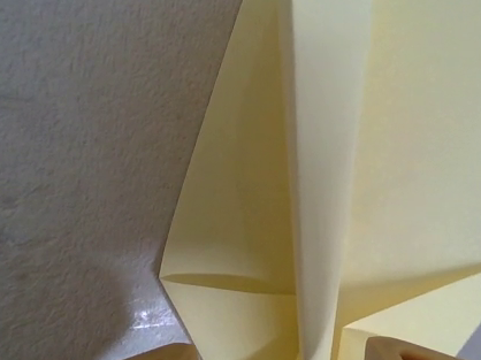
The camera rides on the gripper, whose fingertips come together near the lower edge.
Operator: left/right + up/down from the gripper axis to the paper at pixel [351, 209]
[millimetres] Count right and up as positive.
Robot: 18, 21
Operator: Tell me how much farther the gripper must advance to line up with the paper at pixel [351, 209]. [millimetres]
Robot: 27
